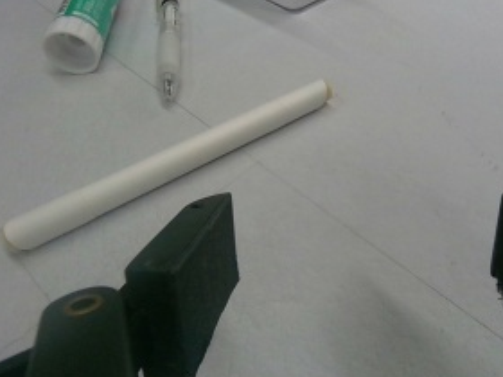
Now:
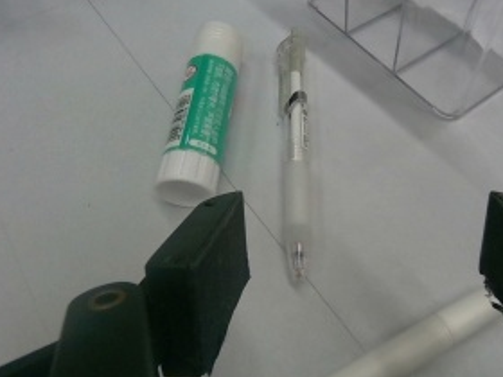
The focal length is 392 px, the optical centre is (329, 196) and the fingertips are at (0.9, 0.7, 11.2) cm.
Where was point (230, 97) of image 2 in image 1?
out of view
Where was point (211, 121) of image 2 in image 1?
[92, 4]
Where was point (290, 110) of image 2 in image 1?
[163, 7]
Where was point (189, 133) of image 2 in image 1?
[73, 7]
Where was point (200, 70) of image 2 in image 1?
out of view
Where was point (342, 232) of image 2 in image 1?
[206, 73]
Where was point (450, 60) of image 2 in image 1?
out of view
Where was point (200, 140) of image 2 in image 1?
[81, 13]
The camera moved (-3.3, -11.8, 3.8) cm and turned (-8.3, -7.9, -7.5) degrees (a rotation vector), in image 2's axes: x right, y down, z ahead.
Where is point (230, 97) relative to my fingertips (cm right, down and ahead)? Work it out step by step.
Match in image 1: out of view, so can't triangulate
Depth by eye ≈ 18.8 cm
Right of the camera = (x − centre x) × depth ÷ focal length = (230 − 329) × 18.8 ÷ 392 = -4.7 cm
Down from the camera = (y − centre y) × depth ÷ focal length = (97 − 196) × 18.8 ÷ 392 = -4.7 cm
From the fingertips = (right, down, depth) − fingertips = (-4.7, -4.7, 18.8) − (0.9, 0.7, 11.2) = (-5.6, -5.4, 7.6) cm
Between the fingers? no
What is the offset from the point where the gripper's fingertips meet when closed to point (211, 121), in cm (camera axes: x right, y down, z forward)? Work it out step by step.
Match in image 1: (92, 4)
Lens distortion: small
With the camera's turn undone = (92, 4) rotated by (8.3, 7.9, 7.5) degrees = (174, -83)
Parallax in y = -83 − 121 = -204 px
Pixels from centre = -83 − 196 = -279 px
Depth = (focal length × move down − pixels from centre × move ahead) ÷ parallax = (392 × (-11.8) − (-279) × 3.8) ÷ (-204) = (-4625.6 − (-1060.2)) ÷ (-204) = -3565.4 ÷ (-204) = 17.5 cm
Right of the camera = (x − centre x) × depth ÷ focal length = (211 − 329) × 17.5 ÷ 392 = -5.3 cm
Down from the camera = (y − centre y) × depth ÷ focal length = (121 − 196) × 17.5 ÷ 392 = -3.3 cm
From the fingertips = (right, down, depth) − fingertips = (-5.3, -3.3, 17.5) − (0.9, 0.7, 11.2) = (-6.2, -4.0, 6.3) cm
Between the fingers? no
